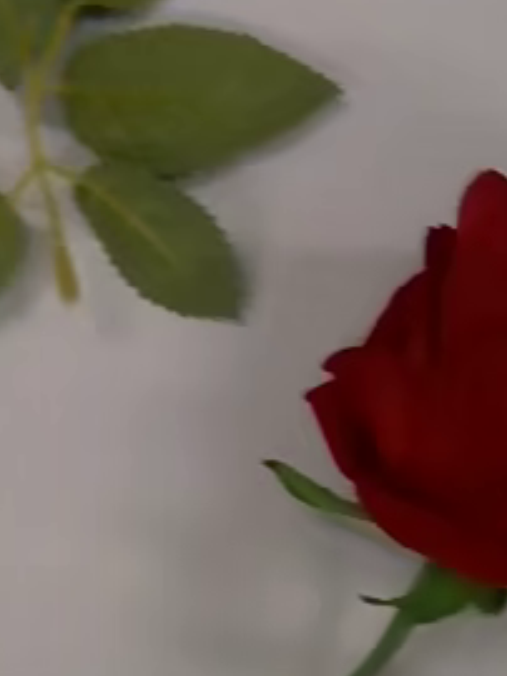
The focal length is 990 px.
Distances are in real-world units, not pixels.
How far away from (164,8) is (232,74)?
0.02 m

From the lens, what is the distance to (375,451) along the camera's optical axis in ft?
0.63

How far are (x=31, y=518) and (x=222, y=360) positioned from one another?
60mm

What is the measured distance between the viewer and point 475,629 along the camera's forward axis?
0.764 ft

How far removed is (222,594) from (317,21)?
13.3cm

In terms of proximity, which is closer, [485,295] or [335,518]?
[485,295]

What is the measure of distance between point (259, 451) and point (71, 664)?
0.233 feet

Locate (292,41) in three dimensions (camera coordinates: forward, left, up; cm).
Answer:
(23.6, -0.8, 6.5)

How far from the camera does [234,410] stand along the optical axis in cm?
23.5

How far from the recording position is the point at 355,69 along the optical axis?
235 millimetres

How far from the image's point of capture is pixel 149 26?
0.23m

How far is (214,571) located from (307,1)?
0.13 m

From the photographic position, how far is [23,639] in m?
0.23

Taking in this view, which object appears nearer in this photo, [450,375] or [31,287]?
[450,375]

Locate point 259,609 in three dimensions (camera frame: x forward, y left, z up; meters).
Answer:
(0.234, -0.002, -0.065)

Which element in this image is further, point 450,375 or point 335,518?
point 335,518

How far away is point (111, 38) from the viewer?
226mm

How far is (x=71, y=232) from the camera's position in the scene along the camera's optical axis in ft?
0.78

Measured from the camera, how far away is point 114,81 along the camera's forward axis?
225 millimetres

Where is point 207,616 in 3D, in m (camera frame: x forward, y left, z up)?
(0.234, 0.011, -0.068)

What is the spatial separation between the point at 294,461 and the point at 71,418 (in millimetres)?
54
